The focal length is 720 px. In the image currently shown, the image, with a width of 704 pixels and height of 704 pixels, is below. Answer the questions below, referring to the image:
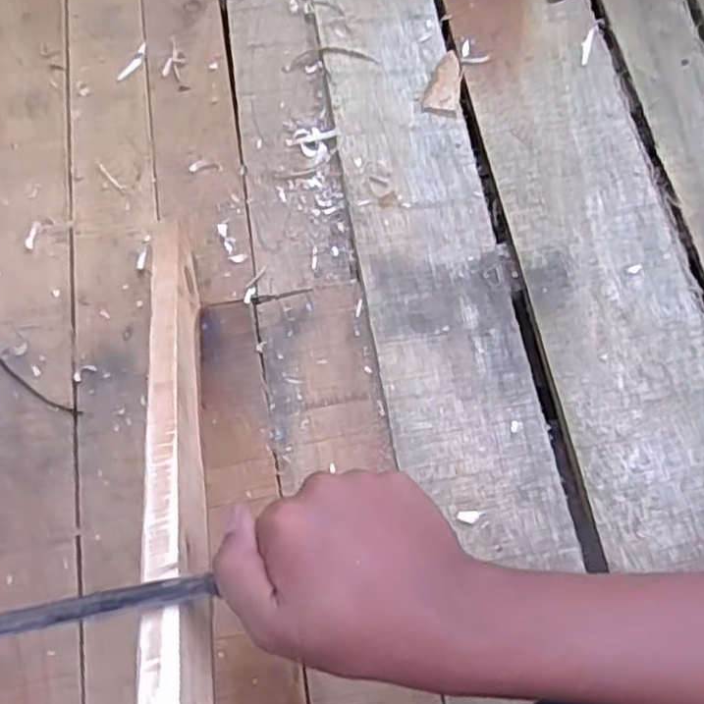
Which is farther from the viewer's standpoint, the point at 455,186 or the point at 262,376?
the point at 455,186

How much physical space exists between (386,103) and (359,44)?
7.3 centimetres

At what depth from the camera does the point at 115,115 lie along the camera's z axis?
0.660m

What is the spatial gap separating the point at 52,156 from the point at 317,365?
0.317 meters

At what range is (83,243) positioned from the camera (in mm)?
608

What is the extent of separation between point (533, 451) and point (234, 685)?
0.264 m

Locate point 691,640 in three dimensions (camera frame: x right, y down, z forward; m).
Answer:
(0.139, 0.119, 0.297)

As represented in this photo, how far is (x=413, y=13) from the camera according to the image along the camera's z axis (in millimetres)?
694

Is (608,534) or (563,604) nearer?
(563,604)

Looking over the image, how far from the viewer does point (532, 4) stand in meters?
0.686

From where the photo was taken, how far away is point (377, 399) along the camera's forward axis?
0.545m

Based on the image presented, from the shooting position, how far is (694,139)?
0.628 m

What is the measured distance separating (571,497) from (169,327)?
1.009 feet

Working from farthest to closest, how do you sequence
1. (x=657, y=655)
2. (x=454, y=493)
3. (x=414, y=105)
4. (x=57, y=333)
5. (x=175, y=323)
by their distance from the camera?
(x=414, y=105) > (x=57, y=333) > (x=454, y=493) > (x=175, y=323) > (x=657, y=655)

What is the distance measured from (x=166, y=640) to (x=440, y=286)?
354 mm

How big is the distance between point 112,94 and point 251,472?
0.384 m

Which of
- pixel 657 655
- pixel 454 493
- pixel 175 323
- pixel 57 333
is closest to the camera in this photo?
pixel 657 655

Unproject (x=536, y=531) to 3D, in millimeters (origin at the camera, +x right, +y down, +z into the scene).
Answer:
(131, 128, 513)

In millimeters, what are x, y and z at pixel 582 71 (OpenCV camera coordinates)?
(210, -255, 662)

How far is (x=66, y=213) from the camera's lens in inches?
24.46

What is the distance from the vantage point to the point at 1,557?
512 mm

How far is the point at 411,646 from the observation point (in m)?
0.302

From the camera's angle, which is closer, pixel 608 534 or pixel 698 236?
pixel 608 534
